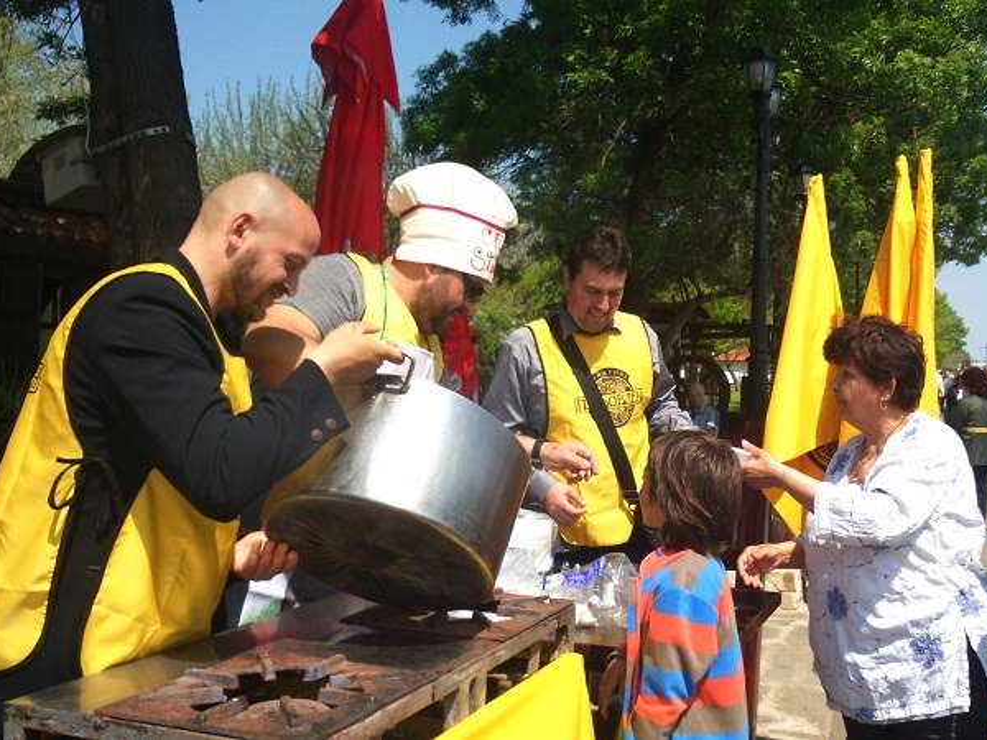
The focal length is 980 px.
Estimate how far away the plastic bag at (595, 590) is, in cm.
285.0
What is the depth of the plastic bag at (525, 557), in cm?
298.2
